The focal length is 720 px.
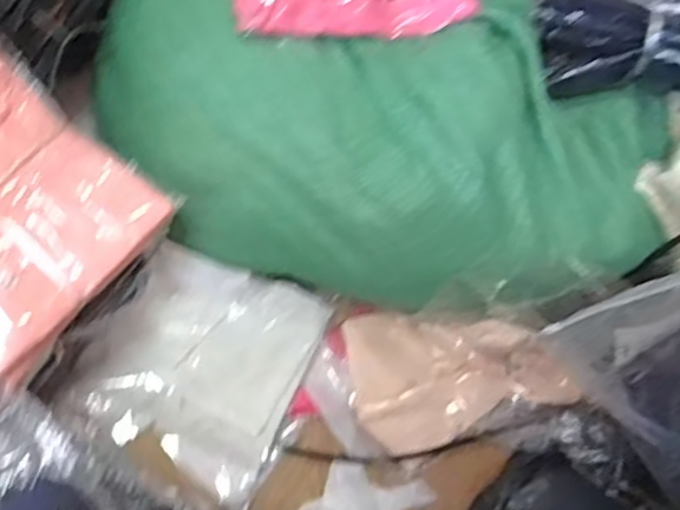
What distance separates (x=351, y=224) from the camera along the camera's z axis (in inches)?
28.54

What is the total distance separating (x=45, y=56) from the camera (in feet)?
2.431

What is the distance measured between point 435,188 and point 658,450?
0.305 meters

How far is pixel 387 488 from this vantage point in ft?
2.560

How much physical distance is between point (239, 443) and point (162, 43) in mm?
433

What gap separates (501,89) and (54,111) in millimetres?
438

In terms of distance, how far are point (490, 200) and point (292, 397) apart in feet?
0.939

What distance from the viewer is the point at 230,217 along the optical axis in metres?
0.736

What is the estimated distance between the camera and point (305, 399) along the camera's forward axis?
79.0 cm

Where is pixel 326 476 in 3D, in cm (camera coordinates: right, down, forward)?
(-2.1, 22.9, 77.6)

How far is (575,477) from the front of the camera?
0.814 metres

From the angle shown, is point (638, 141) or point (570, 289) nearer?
point (570, 289)

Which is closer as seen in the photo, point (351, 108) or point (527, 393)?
point (351, 108)

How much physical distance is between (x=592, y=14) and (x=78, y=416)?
2.220 feet

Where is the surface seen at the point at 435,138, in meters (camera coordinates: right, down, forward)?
(0.083, -0.112, 0.719)

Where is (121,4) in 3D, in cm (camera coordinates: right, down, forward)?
(-24.9, -28.6, 77.1)

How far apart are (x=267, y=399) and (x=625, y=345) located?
1.121 feet

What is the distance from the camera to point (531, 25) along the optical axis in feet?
2.665

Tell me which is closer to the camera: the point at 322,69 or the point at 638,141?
the point at 322,69

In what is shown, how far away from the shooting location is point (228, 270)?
787 millimetres

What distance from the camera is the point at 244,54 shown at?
0.736 meters
